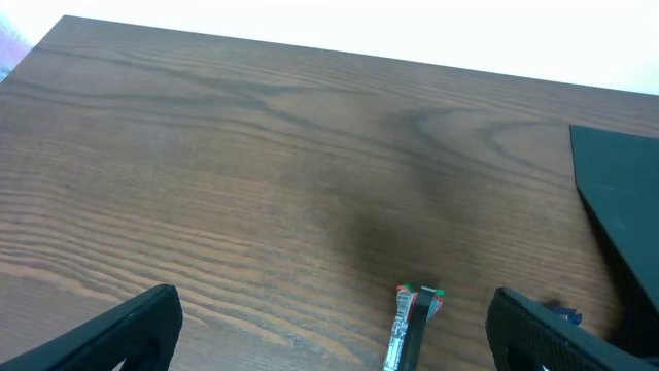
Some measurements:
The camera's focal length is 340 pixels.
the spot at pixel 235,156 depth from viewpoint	0.368 meters
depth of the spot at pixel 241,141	0.378 meters
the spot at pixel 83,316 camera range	0.293 meters
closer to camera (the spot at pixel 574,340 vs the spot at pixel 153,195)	the spot at pixel 574,340
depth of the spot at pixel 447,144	0.369 meters
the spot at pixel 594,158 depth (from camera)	0.355 meters
